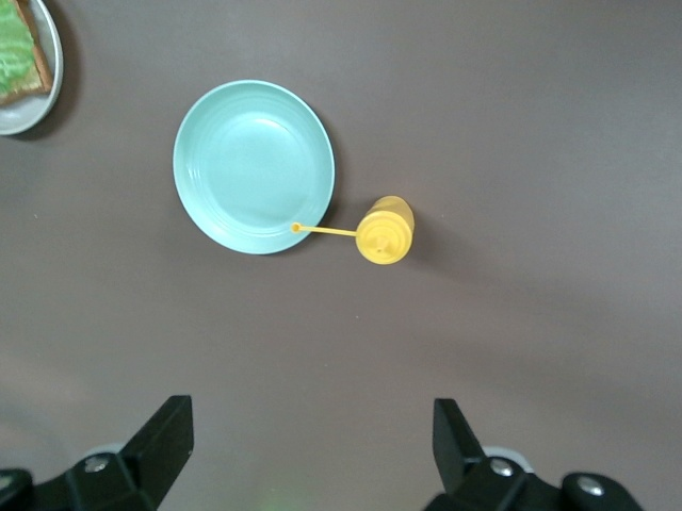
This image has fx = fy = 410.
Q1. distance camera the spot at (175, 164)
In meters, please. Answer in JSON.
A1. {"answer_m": 0.493}

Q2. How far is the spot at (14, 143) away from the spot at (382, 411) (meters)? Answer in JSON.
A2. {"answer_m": 0.617}

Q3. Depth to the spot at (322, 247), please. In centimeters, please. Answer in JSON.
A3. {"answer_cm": 51.4}

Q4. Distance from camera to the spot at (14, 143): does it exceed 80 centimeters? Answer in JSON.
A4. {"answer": false}

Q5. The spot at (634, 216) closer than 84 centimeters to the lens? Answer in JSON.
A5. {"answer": true}

